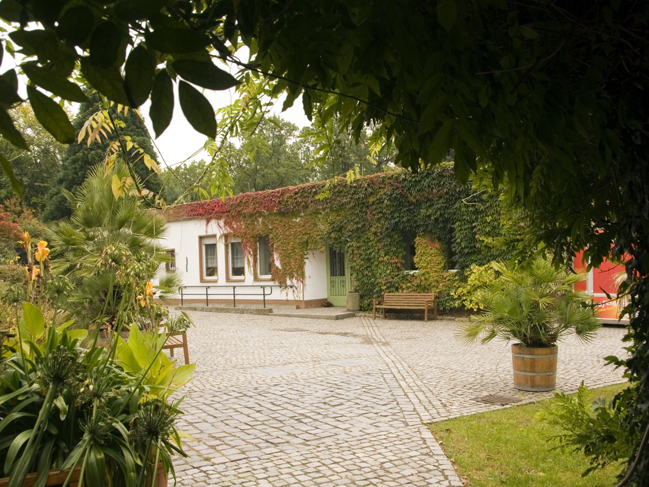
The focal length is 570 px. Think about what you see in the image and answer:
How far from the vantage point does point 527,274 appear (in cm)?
690

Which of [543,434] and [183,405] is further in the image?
[183,405]

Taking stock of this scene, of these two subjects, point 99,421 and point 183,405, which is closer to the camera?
point 99,421

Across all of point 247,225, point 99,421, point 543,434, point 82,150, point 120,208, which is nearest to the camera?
point 99,421

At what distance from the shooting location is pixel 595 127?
6.92 feet

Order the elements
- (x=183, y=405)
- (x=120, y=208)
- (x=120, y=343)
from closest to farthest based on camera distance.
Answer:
(x=120, y=343) < (x=183, y=405) < (x=120, y=208)

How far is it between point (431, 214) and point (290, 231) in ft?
18.8

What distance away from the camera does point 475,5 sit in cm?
175

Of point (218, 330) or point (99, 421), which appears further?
point (218, 330)

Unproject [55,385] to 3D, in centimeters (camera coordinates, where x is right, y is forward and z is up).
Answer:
(-114, 245, -60)

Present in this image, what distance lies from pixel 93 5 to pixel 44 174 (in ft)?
129

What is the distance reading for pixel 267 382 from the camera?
26.9 ft

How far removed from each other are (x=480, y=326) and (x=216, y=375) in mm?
4170

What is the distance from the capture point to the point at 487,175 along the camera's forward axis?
3398mm

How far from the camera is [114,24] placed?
1182mm

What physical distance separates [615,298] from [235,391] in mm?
5769

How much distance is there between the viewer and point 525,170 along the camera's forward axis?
2.65 m

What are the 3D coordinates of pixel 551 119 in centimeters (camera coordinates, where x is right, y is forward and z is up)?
(79, 197, 43)

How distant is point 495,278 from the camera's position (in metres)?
14.0

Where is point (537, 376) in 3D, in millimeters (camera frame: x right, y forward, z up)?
(2639, 7053, -1646)

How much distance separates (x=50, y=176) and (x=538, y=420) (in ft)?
125

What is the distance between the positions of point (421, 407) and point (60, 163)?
32.4 metres

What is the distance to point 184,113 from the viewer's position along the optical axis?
124cm
